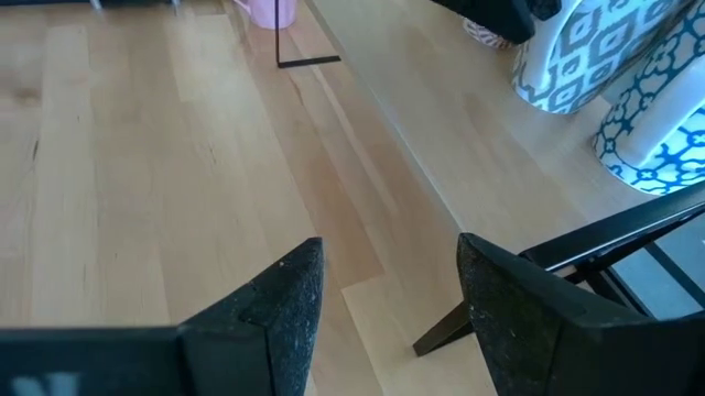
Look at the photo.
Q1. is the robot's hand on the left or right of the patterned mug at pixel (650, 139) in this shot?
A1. Left

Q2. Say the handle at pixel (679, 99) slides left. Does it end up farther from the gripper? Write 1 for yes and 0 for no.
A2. 0

